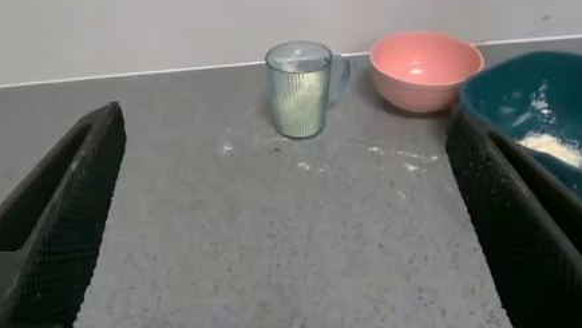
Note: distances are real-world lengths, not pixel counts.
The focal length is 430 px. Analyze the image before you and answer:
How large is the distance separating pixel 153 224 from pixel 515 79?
0.488 m

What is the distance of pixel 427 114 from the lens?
2.049 feet

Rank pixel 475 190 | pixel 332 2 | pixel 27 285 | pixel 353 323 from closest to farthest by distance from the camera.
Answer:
pixel 27 285 < pixel 475 190 < pixel 353 323 < pixel 332 2

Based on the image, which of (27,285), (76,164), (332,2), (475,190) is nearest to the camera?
(27,285)

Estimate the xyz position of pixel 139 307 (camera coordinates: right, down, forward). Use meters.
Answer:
(-0.147, 0.139, 0.413)

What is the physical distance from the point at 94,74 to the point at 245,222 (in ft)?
1.484

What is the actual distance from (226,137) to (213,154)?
0.128 feet

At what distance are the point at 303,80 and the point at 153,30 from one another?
32.5 centimetres

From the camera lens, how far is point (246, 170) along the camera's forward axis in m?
0.554

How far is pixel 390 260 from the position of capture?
0.451 m

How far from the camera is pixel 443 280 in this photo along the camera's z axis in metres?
0.434

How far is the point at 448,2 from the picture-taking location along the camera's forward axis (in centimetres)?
71.1

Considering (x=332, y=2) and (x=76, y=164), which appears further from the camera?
(x=332, y=2)

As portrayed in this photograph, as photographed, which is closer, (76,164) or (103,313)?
(76,164)

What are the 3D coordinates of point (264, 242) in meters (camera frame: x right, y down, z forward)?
(-0.030, 0.084, 0.469)

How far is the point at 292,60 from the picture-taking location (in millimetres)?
582

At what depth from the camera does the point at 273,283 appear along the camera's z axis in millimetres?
433

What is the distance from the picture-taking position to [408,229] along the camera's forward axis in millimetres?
479

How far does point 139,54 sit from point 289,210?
1.381 ft

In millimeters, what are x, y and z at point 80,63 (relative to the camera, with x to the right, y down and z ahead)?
(-372, -177, 722)

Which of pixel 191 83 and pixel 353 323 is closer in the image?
pixel 353 323

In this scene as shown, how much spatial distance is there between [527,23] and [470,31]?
0.304ft

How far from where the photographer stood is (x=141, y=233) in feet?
1.576
